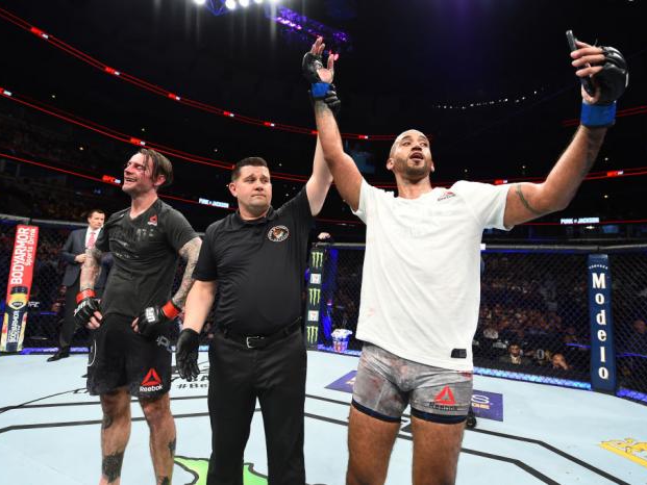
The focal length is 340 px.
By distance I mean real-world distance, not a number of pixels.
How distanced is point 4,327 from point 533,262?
483 inches

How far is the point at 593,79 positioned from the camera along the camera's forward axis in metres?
0.95

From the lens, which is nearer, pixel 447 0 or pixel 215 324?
pixel 215 324

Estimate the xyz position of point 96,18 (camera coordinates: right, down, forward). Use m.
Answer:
(-7.98, -7.91, 12.42)

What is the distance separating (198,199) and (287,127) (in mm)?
5749

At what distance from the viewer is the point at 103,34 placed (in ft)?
42.2

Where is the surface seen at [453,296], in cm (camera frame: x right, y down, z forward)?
(47, 19, 120)

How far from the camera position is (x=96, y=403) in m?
2.99

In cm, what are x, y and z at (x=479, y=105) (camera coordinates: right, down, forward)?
(690, -602, 1472)

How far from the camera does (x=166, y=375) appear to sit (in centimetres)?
177

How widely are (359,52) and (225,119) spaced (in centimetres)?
720

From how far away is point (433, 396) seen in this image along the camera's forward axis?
1126 millimetres

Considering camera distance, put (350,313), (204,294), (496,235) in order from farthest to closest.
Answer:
1. (496,235)
2. (350,313)
3. (204,294)

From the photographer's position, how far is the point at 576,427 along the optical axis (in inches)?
111

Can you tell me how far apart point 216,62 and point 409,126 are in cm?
932

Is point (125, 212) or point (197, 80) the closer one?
point (125, 212)

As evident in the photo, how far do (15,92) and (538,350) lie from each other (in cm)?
1782

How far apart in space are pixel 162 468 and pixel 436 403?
1.41 meters

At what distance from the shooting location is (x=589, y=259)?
400cm

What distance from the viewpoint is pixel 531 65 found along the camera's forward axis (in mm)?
12338

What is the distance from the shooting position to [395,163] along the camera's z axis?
1.46m

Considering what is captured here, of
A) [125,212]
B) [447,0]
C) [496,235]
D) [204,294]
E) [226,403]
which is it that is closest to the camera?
[226,403]

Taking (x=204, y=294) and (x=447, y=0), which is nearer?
(x=204, y=294)
